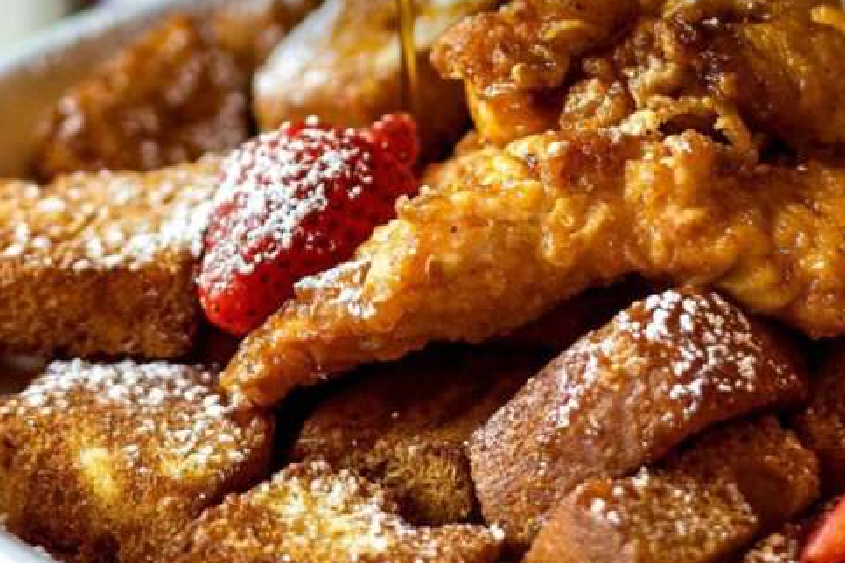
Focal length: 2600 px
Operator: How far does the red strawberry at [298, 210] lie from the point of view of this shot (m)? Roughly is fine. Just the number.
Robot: 0.38
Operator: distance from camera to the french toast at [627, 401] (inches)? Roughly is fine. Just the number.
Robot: 13
